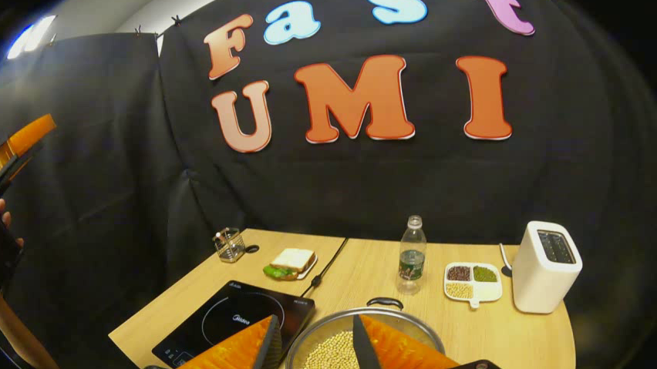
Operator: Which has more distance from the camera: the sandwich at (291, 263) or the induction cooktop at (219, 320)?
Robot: the sandwich
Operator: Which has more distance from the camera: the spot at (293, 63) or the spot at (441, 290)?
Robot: the spot at (293, 63)
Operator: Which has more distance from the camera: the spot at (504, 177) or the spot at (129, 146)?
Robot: the spot at (129, 146)
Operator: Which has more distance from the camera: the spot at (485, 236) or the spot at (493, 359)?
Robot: the spot at (485, 236)
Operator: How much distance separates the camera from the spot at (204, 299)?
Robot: 57.8cm
